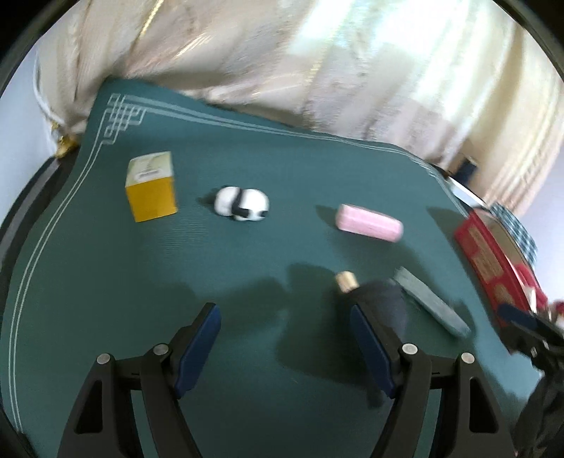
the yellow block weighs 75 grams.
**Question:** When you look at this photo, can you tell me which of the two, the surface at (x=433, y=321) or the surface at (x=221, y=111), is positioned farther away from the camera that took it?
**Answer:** the surface at (x=221, y=111)

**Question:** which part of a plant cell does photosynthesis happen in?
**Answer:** the chloroplasts

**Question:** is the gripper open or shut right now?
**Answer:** it's open, with a clear gap between the two black fingers.

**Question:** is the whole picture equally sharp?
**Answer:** no, the left and middle look fairly clear but the right side is noticeably blurry.

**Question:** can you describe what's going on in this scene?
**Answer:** a few small objects, including a yellow block, a black and white rounded item and a pink piece, are spread out on a dark green surface with pale lines near its edges. black gripper fingers reach in from the bottom, and a pale, shiny curtain-like fabric hangs along the back. there's also a red box-like container over on the right.

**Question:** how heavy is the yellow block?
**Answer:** the yellow block weighs 75 grams.

